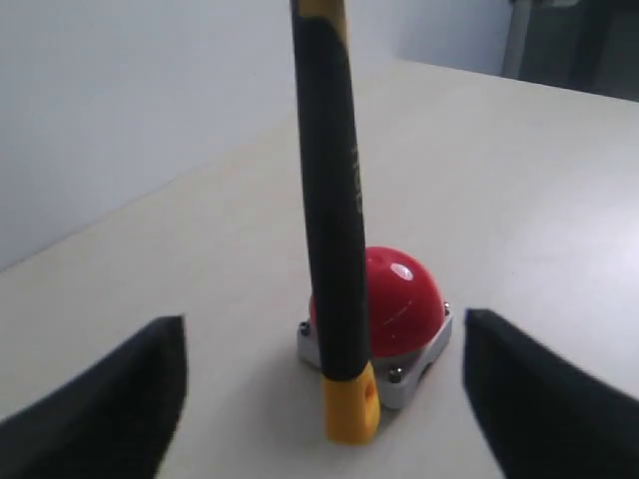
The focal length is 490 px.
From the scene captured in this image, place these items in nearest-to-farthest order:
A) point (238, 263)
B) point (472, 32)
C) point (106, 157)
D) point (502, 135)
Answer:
point (238, 263) < point (106, 157) < point (502, 135) < point (472, 32)

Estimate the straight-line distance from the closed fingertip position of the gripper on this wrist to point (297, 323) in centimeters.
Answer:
26.2

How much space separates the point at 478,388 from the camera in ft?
0.356

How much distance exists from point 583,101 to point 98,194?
0.624 metres

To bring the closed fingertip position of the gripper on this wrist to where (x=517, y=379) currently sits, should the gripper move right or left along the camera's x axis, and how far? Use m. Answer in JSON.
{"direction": "right", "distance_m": 0.035}

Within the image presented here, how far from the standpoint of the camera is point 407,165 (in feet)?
1.842

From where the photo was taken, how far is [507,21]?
117.5cm

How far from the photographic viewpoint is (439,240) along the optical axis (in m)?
0.449

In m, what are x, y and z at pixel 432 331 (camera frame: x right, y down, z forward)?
(0.072, 0.072, 0.310)

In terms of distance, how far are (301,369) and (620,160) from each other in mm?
434

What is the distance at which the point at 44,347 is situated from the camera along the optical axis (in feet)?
1.220

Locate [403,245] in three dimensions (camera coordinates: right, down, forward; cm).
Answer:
(7.8, 2.6, 44.6)

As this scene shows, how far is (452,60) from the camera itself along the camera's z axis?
1.029m

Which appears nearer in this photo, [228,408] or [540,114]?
[228,408]

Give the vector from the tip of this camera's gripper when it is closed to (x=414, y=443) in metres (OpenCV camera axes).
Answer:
(0.056, 0.103, 0.176)

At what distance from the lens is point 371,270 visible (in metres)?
0.316

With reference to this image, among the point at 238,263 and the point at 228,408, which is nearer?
the point at 228,408

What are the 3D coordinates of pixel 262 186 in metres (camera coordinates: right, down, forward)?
(-0.062, -0.034, 0.543)

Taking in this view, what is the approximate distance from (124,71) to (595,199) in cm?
48.0

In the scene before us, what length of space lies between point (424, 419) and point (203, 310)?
187mm

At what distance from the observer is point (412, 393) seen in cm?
32.1

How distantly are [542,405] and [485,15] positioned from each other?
1146 millimetres

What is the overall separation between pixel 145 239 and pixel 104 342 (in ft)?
0.407

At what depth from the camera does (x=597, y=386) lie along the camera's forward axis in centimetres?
8.3

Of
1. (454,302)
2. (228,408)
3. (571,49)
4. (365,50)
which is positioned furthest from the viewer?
(571,49)

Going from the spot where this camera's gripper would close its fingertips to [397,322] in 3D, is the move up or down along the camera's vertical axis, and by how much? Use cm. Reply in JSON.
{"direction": "down", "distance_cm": 3.3}

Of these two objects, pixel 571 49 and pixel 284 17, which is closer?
pixel 284 17
